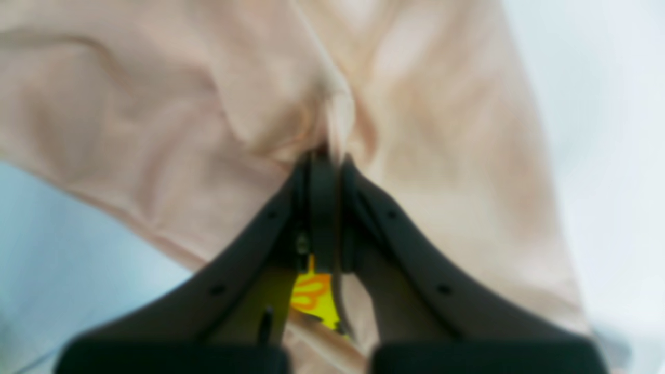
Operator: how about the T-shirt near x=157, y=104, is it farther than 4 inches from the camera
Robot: yes
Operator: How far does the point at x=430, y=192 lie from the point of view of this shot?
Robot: I'd estimate 6.0 inches.
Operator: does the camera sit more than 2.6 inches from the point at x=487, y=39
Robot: yes
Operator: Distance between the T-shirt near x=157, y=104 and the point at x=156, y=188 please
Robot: Straight line: 1.7 inches.
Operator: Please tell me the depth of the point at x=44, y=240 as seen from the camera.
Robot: I'd estimate 6.6 inches.
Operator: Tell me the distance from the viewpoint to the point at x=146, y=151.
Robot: 5.7 inches or so.
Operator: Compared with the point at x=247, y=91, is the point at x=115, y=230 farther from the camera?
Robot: yes
